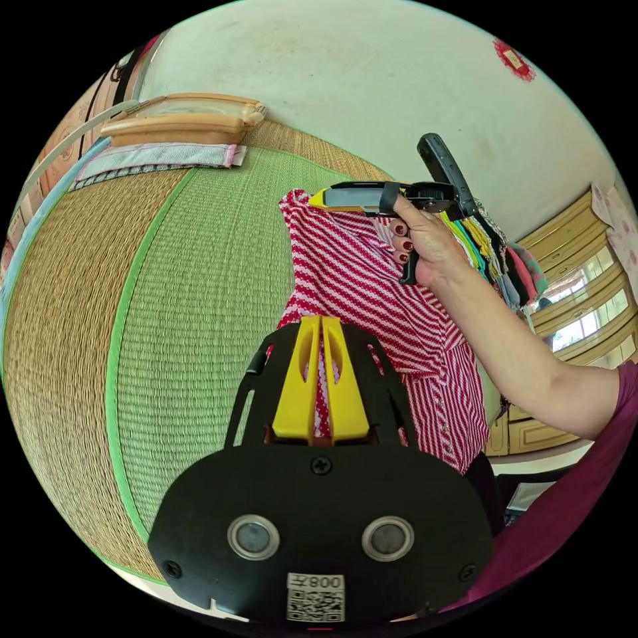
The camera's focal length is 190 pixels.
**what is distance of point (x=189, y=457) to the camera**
about 9.9 centimeters

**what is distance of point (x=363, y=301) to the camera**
about 24.6 centimeters

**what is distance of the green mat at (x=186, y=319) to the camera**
about 13.9 centimeters

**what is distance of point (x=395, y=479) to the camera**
about 4.2 centimeters

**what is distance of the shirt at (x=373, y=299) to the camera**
about 25.6 centimeters

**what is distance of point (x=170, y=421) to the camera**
about 10.3 centimeters

